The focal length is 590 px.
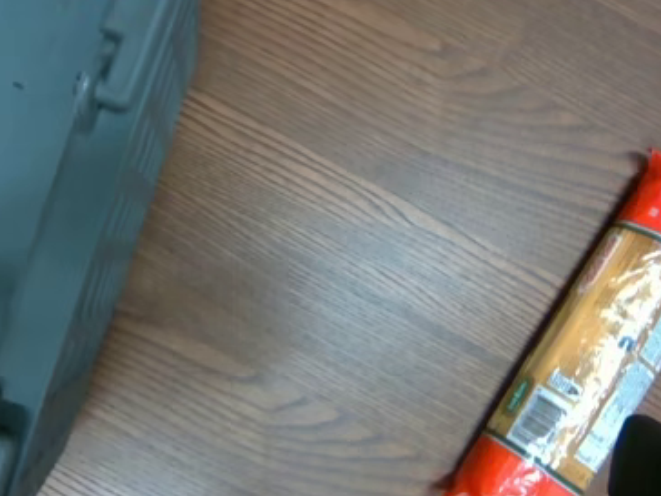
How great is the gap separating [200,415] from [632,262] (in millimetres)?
326

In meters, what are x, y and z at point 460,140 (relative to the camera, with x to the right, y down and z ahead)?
(0.097, -0.081, 0.451)

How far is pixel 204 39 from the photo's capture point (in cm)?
43.0

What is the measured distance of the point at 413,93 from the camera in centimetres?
44.7

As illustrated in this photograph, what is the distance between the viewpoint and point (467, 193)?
45.0 centimetres

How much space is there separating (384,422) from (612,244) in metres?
0.211

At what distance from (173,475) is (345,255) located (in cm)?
20.1

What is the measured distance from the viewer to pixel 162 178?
1.389 ft

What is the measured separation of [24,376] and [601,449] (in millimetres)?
391

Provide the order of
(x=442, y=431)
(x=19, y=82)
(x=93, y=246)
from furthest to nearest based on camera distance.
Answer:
(x=442, y=431) → (x=19, y=82) → (x=93, y=246)

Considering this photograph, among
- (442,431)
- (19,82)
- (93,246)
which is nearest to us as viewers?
(93,246)

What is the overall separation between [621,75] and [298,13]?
254 mm

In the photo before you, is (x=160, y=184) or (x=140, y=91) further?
(x=160, y=184)

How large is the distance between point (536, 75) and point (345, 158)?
0.531 feet

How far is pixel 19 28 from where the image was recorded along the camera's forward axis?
1.307 ft

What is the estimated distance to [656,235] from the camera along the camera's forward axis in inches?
16.92

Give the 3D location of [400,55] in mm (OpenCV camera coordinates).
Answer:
(52, -145, 447)

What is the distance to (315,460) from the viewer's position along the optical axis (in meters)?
0.430

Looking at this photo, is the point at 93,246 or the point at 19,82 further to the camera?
the point at 19,82

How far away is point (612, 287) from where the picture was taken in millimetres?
431

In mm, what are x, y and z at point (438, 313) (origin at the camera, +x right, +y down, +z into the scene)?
(79, 48, 444)

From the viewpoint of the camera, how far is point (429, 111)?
0.448 meters
